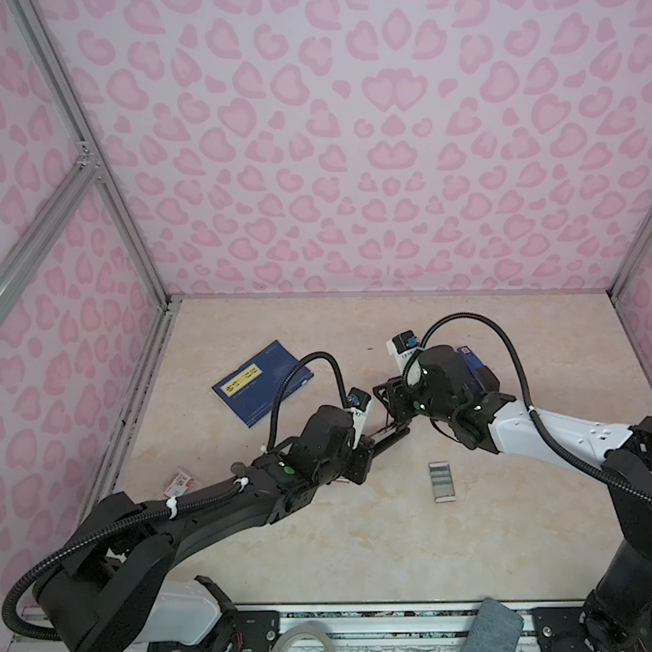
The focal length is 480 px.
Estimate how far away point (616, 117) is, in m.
0.92
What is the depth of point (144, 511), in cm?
46.8
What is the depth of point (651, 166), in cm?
100.4
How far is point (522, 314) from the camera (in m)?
1.21
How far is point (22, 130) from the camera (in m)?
0.78
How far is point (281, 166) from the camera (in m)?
0.99
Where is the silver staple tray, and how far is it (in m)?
(441, 477), 0.915 m
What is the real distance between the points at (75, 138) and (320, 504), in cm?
82.8
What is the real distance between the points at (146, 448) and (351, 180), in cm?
69.8
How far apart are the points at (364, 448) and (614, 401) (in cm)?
61.1
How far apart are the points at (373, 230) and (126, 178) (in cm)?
54.2
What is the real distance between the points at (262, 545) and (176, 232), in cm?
71.6
